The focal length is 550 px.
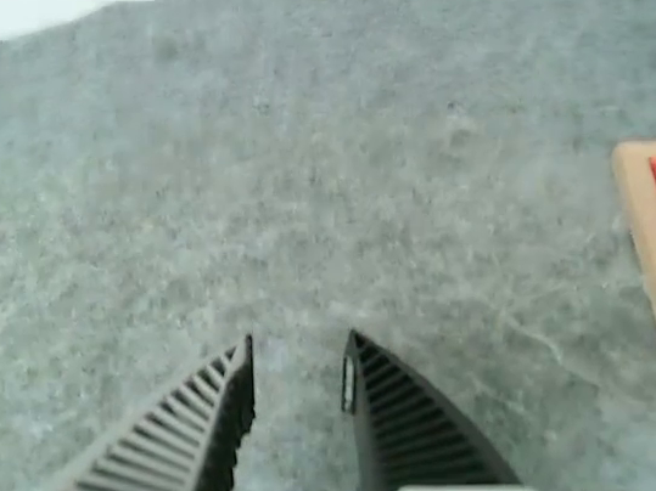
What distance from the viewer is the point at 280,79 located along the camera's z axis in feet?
1.031

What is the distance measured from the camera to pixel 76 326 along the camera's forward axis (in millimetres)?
232

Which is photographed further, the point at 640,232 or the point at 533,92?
the point at 533,92

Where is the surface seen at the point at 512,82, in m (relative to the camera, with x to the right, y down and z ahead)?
(0.091, -0.081, 0.279)

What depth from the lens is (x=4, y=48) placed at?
0.395 metres

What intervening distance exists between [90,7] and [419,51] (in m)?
0.259

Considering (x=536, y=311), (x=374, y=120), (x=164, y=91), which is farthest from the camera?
(x=164, y=91)

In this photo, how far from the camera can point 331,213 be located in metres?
0.247

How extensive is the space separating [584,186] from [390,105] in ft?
0.336

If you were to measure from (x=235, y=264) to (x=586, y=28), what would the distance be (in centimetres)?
21.9

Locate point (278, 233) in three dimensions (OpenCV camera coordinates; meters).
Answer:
(-0.022, -0.005, 0.245)

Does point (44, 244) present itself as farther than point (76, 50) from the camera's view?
No

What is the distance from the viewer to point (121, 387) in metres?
0.211

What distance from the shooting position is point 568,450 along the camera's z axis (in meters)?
0.173

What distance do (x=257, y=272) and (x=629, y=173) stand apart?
0.157m

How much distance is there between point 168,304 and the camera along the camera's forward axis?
23.1 centimetres

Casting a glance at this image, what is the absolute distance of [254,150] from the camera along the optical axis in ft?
0.925

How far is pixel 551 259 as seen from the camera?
215 mm

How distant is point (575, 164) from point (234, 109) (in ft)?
0.572

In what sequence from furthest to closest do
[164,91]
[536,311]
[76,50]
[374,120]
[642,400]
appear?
[76,50] > [164,91] > [374,120] > [536,311] > [642,400]

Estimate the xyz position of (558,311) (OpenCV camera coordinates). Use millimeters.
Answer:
(83, 24, 201)

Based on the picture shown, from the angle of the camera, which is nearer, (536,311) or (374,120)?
(536,311)

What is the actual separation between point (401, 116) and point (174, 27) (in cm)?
18.5
